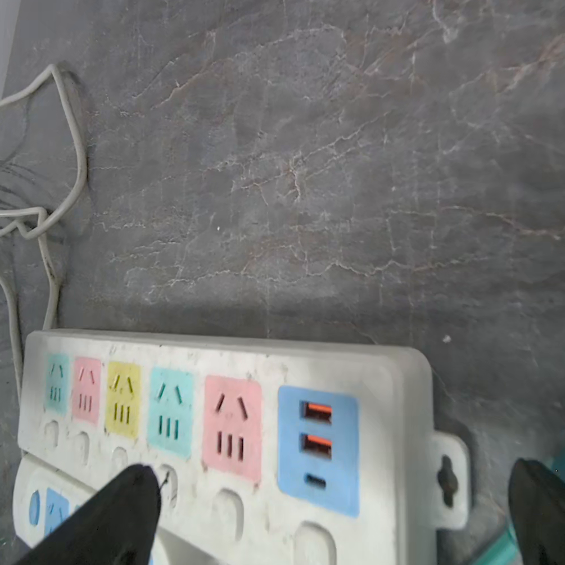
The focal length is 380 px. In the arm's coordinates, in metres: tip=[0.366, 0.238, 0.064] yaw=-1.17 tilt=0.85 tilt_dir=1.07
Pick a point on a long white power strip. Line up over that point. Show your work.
Long white power strip: pixel (312, 477)
Spot straight below the gripper: (372, 455)
Gap right in the picture ~ -0.023 m
Gap up in the picture ~ -0.010 m
Picture right, in the arm's axes = (cos(yaw), sin(yaw)) = (cos(-1.17), sin(-1.17)) = (0.390, -0.921)
Picture up, in the arm's axes = (-sin(yaw), cos(yaw)) = (0.921, 0.390)
Move = gap right * picture right + gap up * picture up = -0.023 * (0.390, -0.921) + (-0.010) * (0.921, 0.390) = (-0.018, 0.017) m
Goal = tip + move = (0.366, 0.238) + (-0.018, 0.017) = (0.348, 0.255) m
Distance to move = sqrt((-0.018)**2 + 0.017**2) = 0.025 m
Lined up already (within 0.02 m)? 0.025 >= 0.02, so no
